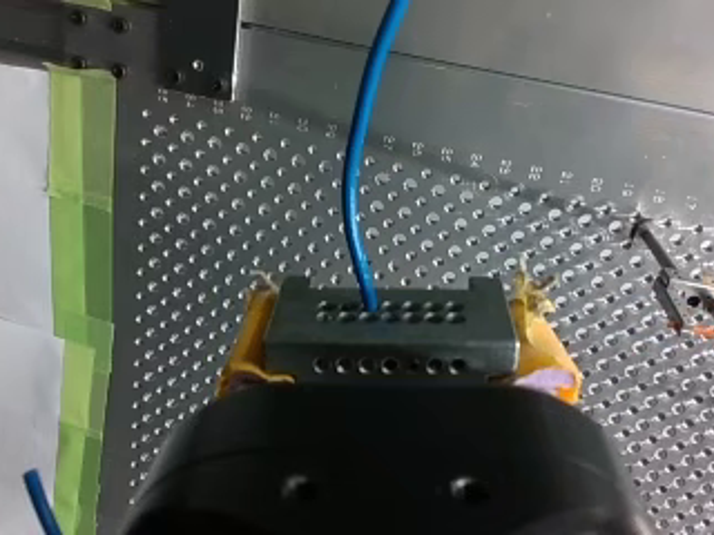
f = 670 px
**Question:** For this photo, is point (378, 215) or the connector at pixel (387, 328) closer to the camera?
**Answer:** The connector at pixel (387, 328).

**Question:** Give me the depth of point (159, 83).
**Answer:** 46.3 centimetres.

**Question:** Please compare point (242, 174) and point (518, 409) and say which is nearer to the camera.
**Answer:** Point (518, 409).

**Question:** Looking at this photo, what's the depth of point (485, 433)?
**Answer:** 7.9 centimetres.

**Question:** Looking at this photo, what's the depth of point (297, 96)?
**Answer:** 44.9 centimetres.

**Question:** Depth of point (666, 241) from the viewer?
**Answer:** 43.4 centimetres.

